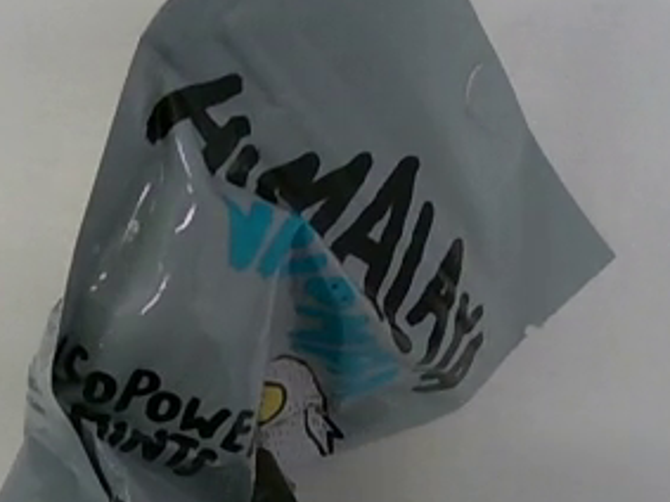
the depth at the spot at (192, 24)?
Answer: That's 0.100 metres.
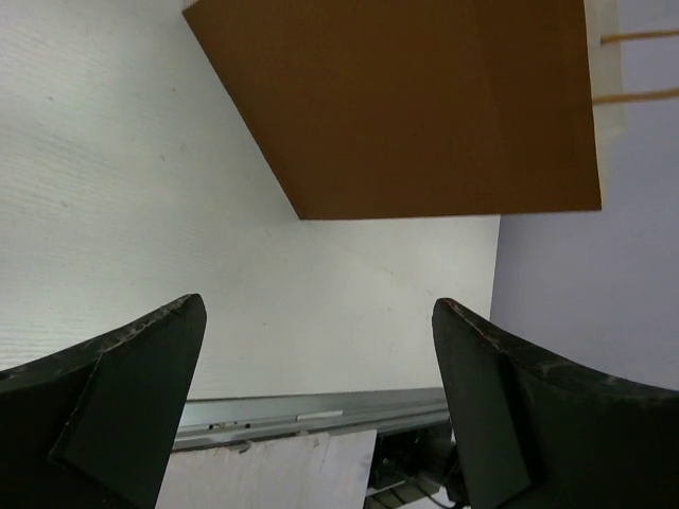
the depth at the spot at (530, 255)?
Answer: That's 0.815 metres.
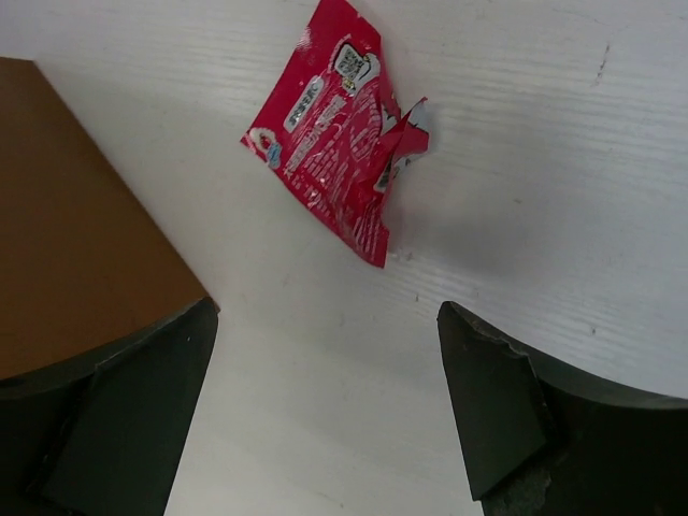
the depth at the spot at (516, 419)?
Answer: That's 0.084 metres.
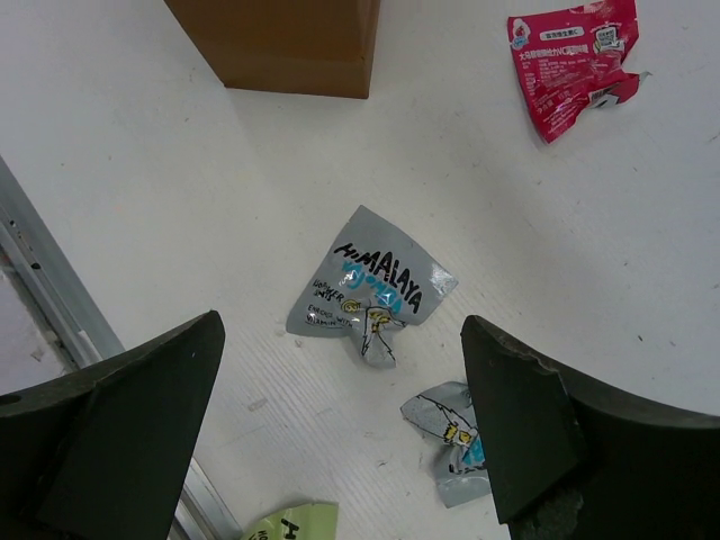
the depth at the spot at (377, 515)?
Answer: That's 0.296 metres.
